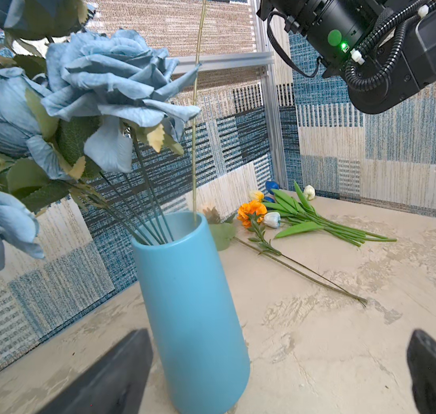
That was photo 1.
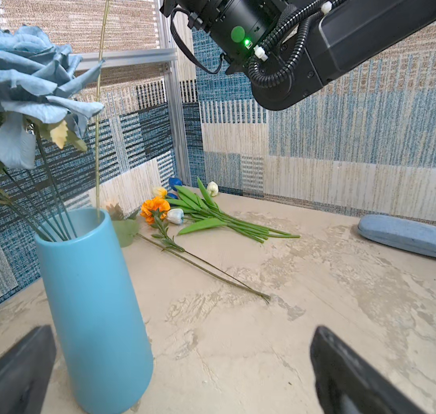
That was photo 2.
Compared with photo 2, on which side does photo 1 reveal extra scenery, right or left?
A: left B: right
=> A
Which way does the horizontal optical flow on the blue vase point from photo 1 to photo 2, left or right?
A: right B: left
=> B
